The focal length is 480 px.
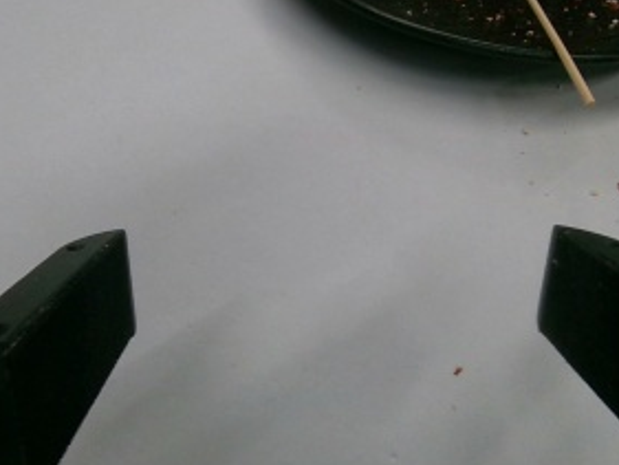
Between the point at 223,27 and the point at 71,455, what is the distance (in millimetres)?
162

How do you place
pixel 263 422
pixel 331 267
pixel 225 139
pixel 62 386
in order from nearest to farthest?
pixel 62 386, pixel 263 422, pixel 331 267, pixel 225 139

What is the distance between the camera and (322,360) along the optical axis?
123mm

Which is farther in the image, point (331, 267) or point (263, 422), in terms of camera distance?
point (331, 267)

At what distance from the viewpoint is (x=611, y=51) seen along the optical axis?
167 mm

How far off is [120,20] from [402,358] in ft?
0.562

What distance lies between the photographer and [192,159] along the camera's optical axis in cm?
15.4

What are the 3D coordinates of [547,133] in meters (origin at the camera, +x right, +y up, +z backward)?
(0.085, 0.036, -0.174)

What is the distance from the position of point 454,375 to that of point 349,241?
0.151 ft

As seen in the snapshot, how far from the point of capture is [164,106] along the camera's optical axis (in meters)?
0.166

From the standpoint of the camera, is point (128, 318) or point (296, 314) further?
point (296, 314)

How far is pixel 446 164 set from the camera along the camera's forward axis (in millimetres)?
162

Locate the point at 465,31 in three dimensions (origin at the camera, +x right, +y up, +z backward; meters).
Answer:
(0.055, 0.071, -0.171)

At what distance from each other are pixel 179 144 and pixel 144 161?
13 millimetres

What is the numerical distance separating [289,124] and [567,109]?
4.13 inches

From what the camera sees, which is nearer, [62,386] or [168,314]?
[62,386]

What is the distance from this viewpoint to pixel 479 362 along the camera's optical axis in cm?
12.5

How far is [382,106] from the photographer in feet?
0.572

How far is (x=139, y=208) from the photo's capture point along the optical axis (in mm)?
142

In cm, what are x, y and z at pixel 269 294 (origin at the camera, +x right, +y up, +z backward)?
(-1.1, -1.7, -13.1)

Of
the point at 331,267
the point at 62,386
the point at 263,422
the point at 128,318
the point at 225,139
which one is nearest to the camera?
the point at 62,386

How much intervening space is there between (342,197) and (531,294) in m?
0.061

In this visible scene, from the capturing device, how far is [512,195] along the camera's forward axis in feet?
0.515
